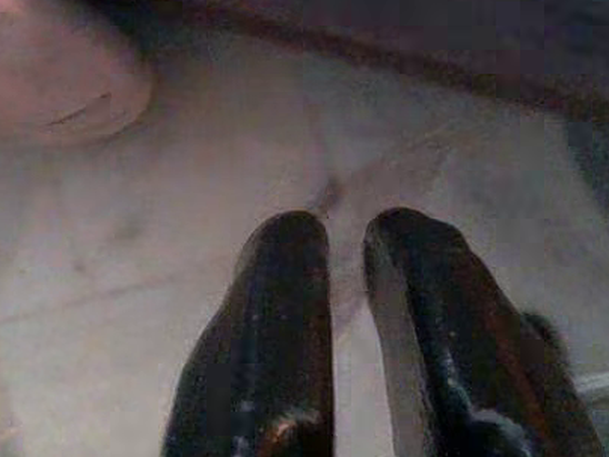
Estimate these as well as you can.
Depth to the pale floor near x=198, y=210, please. around 67.0 cm
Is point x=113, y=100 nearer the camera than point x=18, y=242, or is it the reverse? point x=113, y=100
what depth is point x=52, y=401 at around 67.4 cm
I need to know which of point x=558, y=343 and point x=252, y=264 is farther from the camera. point x=558, y=343
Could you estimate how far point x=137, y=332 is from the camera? around 66.3 cm
